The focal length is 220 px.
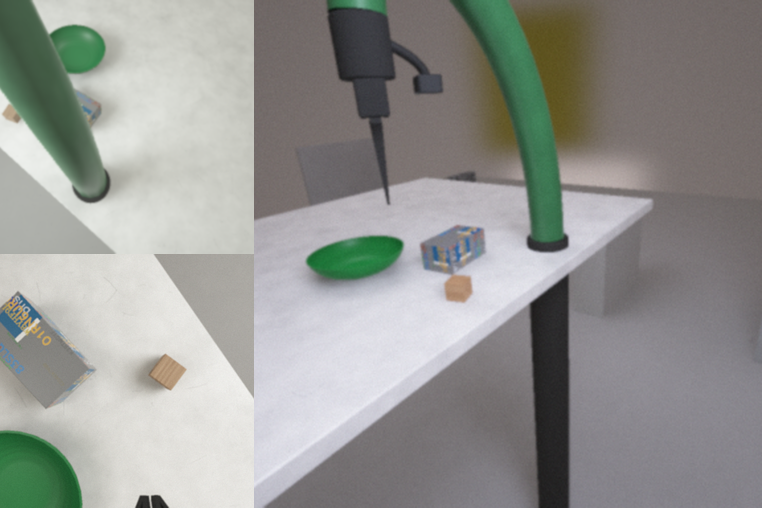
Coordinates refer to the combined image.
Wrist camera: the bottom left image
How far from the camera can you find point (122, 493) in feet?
1.02

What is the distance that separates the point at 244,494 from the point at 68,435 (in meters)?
0.26

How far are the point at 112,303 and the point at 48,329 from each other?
9.9 cm

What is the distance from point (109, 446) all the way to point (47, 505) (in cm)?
11.7

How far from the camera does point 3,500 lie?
310 millimetres

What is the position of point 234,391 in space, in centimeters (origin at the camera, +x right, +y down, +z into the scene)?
(14.6, 1.5, 30.2)

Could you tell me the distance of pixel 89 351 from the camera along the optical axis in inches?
12.04

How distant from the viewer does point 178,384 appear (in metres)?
0.30

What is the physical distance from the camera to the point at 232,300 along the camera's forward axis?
46.68 inches

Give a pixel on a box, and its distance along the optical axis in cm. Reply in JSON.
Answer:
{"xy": [36, 350], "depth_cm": 25.3}

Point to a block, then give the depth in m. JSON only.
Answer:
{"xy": [167, 372], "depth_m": 0.271}

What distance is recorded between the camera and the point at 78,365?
0.827 feet

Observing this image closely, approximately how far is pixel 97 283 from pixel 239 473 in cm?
32.2

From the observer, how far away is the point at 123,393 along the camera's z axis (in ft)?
1.00

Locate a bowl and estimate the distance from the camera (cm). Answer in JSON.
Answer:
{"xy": [16, 473], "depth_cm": 30.9}

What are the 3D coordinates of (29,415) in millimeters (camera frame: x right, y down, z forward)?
(-134, 47, 310)

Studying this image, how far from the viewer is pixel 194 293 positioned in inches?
46.85
